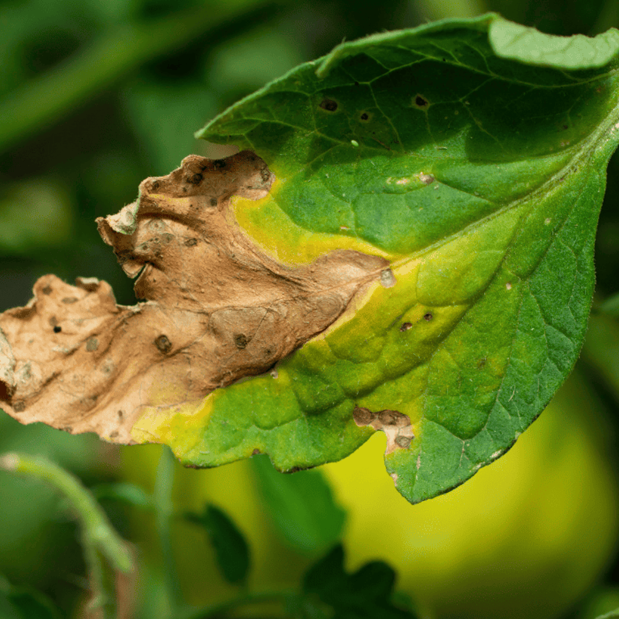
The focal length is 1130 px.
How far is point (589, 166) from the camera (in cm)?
10.8
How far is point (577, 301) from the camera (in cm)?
10.7
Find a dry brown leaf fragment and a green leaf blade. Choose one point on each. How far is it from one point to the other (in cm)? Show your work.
Dry brown leaf fragment: at (177, 313), depth ≈ 11.0 cm
Green leaf blade: at (440, 241), depth ≈ 10.9 cm
Gap across the image ≈ 2.6 cm
Depth gap = 11.0 − 10.9 = 0.1 cm
Straight-line distance = √(gap across the image² + depth gap²) = √(2.6² + 0.1²) = 2.6 cm
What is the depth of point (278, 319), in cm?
10.9
